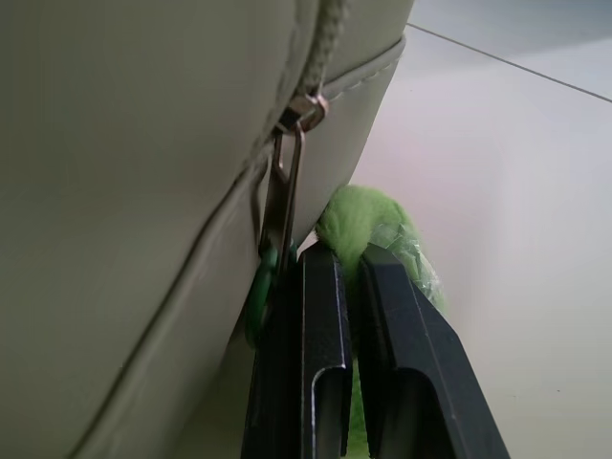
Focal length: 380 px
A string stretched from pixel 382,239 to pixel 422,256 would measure 13 mm.
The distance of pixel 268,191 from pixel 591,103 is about 225 mm.
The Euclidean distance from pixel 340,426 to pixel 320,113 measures 52 mm.
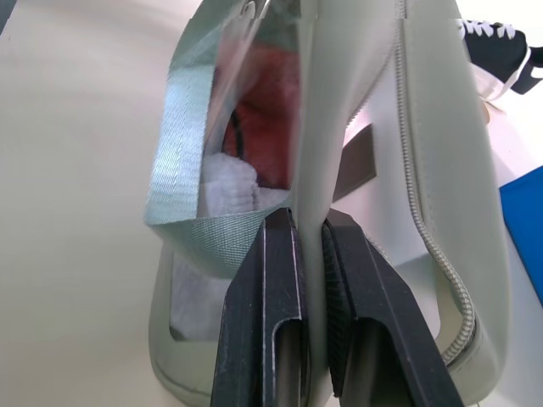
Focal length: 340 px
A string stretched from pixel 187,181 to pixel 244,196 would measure 25 mm.
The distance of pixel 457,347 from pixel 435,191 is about 43 mm.
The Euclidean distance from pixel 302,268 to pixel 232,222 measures 47 mm.
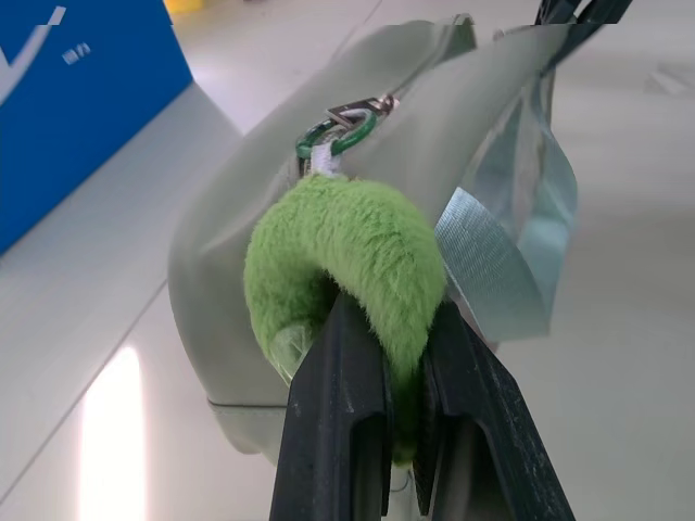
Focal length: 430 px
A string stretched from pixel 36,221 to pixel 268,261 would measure 446 mm.
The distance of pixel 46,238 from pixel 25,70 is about 149 mm.
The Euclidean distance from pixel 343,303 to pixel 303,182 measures 26 mm.
